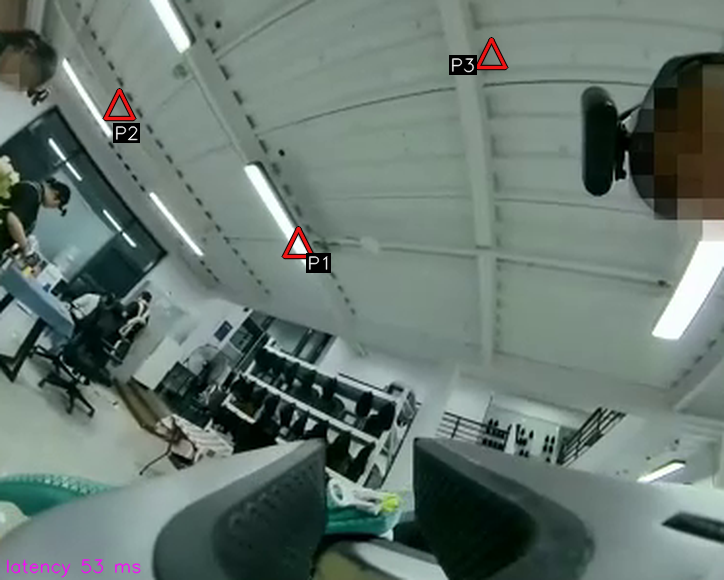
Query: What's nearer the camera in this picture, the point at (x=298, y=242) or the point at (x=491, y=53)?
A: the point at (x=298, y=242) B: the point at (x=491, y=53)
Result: B
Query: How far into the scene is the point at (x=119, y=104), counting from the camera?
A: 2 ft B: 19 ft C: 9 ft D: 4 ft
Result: C
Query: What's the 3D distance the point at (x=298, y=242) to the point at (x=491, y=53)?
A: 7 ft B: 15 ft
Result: A
